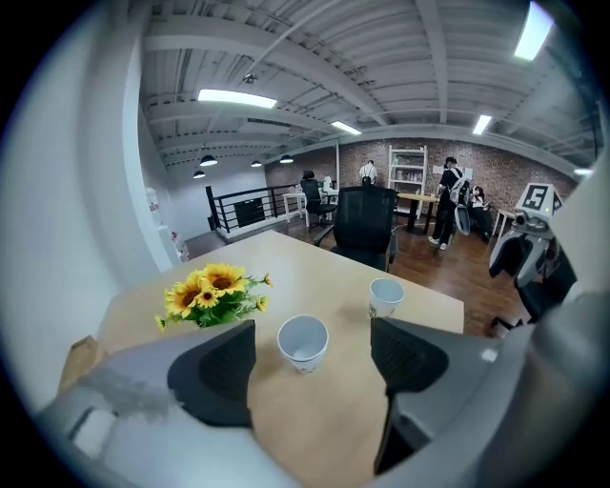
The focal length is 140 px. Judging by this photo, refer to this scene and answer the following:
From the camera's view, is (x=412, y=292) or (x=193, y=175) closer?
(x=412, y=292)

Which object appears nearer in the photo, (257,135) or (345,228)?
(345,228)

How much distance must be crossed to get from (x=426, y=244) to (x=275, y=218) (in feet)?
11.018

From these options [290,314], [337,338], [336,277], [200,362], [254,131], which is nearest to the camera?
[200,362]

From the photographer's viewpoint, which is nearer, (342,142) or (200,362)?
(200,362)

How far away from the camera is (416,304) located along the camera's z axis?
0.314 metres

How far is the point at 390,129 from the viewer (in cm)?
302.7

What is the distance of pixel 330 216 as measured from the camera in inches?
138.19

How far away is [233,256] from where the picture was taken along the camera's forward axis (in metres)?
0.614

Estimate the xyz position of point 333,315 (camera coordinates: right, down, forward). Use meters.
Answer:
(0.060, 0.164, 0.323)

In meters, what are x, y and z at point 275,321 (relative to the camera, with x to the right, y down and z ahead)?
(-0.076, 0.178, 0.314)

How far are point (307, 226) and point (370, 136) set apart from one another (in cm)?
344.8

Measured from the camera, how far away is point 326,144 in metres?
4.384

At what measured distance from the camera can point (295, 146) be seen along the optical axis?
4.961 meters

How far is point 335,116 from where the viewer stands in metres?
3.206

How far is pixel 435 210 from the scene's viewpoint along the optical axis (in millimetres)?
3171

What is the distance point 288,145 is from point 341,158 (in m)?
2.083

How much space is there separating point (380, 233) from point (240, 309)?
3.553ft

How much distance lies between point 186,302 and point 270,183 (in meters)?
6.876

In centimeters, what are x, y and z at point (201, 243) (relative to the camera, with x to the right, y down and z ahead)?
(-259.9, -7.6, 305.3)

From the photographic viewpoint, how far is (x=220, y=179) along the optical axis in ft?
15.989

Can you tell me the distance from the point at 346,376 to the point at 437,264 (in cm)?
229.8

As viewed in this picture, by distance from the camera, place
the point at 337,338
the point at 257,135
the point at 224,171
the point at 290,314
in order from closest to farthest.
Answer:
the point at 337,338 → the point at 290,314 → the point at 257,135 → the point at 224,171
